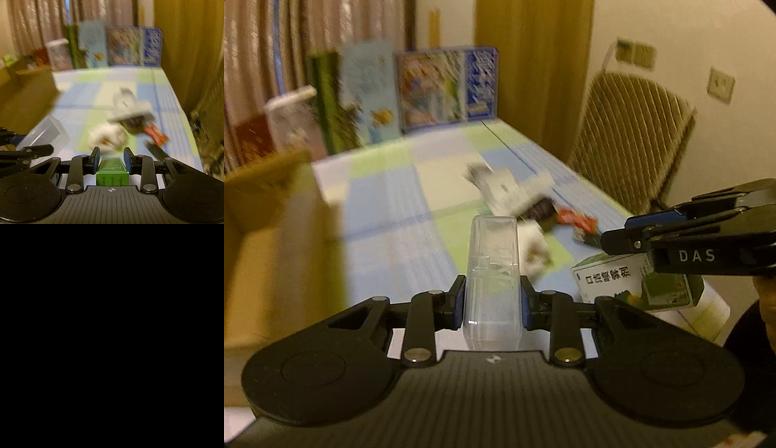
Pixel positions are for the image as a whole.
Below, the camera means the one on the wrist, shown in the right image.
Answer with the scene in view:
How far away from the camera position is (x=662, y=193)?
2.533ft

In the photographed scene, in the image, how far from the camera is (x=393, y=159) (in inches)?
21.43

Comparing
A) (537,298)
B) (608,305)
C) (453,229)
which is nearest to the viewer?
(608,305)

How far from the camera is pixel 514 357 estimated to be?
0.199ft

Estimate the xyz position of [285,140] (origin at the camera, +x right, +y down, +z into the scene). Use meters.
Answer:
(-0.505, -0.190, 0.452)

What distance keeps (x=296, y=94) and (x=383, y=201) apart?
0.389 meters

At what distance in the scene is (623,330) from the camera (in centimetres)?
6.7

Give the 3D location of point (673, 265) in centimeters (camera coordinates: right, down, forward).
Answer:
(9.9, 2.6, 11.5)

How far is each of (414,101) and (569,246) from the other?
1.770 feet

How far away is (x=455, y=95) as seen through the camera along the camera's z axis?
2.126 feet

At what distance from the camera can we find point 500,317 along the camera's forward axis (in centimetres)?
12.2

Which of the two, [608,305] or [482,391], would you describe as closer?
[482,391]

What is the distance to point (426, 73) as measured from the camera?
57.8 cm

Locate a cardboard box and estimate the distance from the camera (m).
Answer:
(276, 241), 0.157 m

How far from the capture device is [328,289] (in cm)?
27.7

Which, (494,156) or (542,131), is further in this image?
(542,131)

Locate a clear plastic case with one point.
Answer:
(492,269)

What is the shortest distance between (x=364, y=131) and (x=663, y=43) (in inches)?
37.70

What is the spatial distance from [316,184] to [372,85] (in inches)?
11.96
